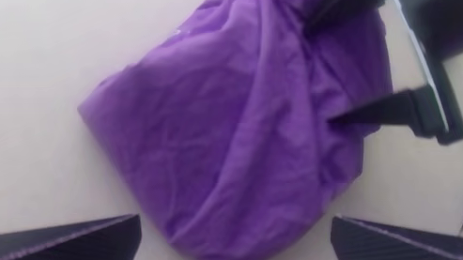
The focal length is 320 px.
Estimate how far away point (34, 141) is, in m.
0.210
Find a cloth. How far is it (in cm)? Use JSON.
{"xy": [234, 160], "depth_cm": 22.6}
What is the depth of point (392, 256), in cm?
7.1
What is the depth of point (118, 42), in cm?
24.4
